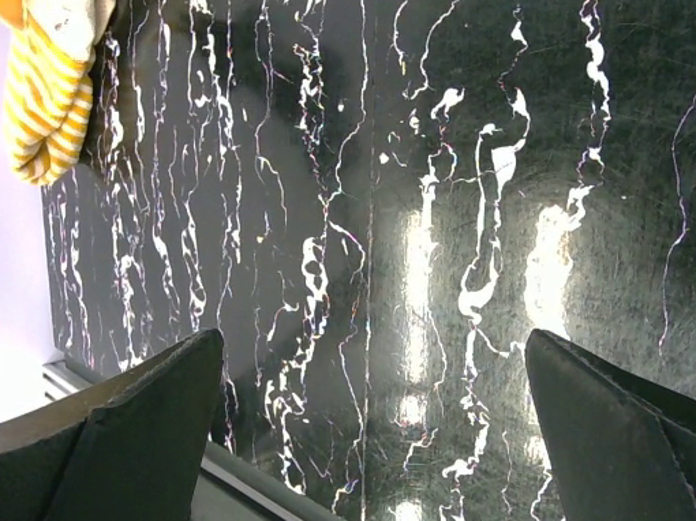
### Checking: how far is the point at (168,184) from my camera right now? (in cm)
50.3 cm.

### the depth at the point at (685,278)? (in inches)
8.5 in.

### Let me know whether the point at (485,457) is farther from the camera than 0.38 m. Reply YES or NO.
NO.

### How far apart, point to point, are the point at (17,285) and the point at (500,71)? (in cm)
74.5 cm.

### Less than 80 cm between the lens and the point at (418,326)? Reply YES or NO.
YES.

